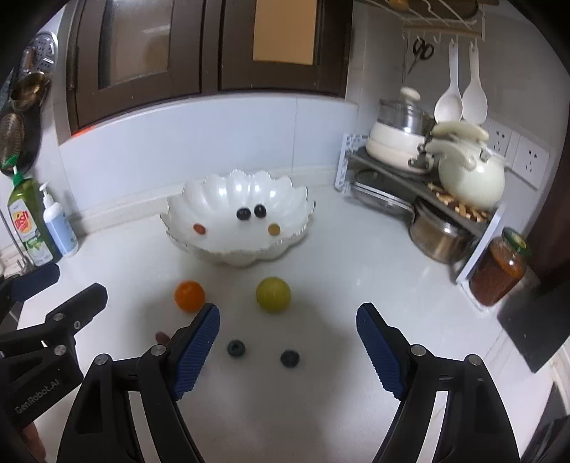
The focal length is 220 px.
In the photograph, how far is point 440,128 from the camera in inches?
12.36

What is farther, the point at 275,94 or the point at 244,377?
the point at 275,94

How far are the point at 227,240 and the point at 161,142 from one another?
0.884ft

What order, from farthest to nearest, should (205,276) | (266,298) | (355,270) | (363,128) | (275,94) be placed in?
(363,128), (275,94), (355,270), (205,276), (266,298)

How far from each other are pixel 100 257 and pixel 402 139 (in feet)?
2.251

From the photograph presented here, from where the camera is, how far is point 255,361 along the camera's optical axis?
24.0 centimetres

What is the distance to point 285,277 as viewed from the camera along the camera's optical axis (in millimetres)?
349

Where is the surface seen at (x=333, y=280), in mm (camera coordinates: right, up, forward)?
(73, -59, 349)

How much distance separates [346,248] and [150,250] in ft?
1.265

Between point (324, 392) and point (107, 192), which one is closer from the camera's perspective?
point (324, 392)

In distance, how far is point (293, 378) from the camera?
22.6 centimetres

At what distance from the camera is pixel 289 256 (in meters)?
0.387

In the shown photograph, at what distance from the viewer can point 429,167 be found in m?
0.395

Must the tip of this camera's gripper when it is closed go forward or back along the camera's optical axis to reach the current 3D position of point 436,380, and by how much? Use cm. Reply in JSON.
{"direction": "back", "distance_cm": 7.7}

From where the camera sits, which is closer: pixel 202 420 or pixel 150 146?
pixel 202 420

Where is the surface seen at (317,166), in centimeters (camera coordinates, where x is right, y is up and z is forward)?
(8.3, 22.0, 58.5)

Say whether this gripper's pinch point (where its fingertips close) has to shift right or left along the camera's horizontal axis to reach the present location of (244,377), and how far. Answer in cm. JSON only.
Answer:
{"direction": "left", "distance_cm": 5.3}

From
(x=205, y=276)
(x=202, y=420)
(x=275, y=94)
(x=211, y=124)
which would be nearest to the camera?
(x=202, y=420)

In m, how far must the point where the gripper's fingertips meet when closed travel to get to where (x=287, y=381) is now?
0.156

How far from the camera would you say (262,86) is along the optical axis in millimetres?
444

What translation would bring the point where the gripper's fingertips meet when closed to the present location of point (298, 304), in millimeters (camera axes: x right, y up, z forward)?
(13, -50, 182)

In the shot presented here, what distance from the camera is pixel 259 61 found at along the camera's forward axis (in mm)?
396

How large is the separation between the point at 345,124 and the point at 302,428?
651 mm

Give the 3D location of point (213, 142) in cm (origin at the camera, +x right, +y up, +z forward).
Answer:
(-16.8, 23.1, 43.8)

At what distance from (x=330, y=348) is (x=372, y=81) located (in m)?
0.648

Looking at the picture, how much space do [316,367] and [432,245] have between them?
338mm

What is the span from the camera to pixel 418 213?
411mm
